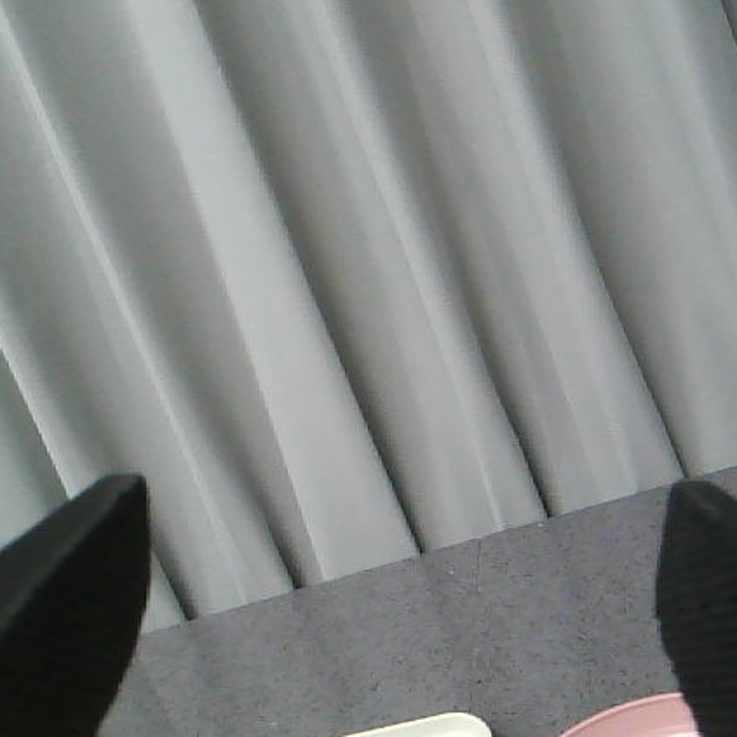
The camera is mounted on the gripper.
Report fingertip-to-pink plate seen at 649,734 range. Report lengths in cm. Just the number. 42.9
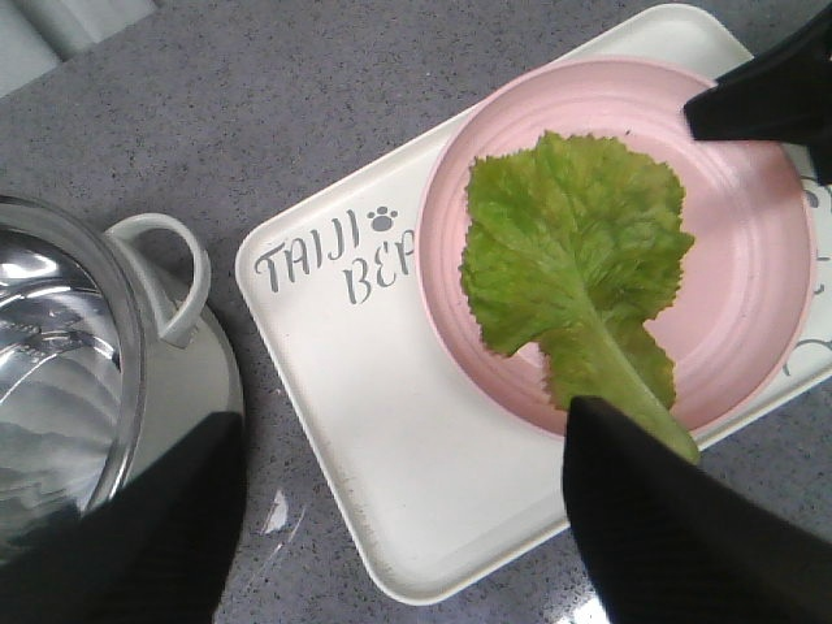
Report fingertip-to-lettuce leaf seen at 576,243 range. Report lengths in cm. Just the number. 23.2
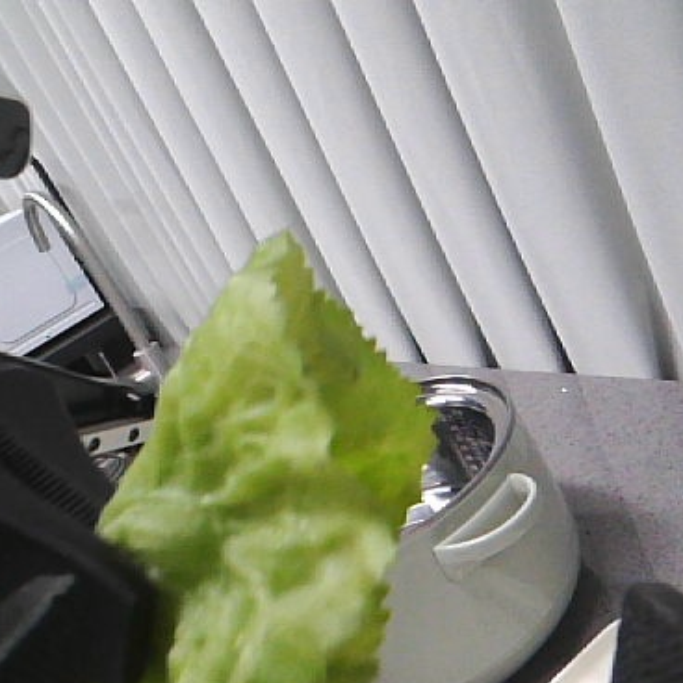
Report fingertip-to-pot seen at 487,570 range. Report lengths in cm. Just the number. 41.4
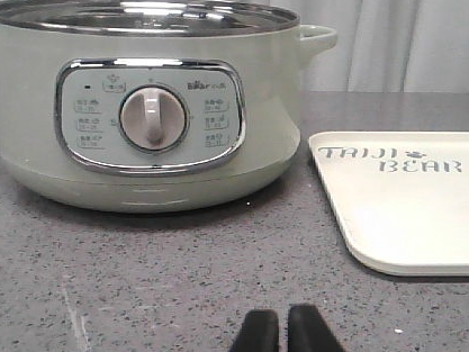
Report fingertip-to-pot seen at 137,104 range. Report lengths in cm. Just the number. 25.6
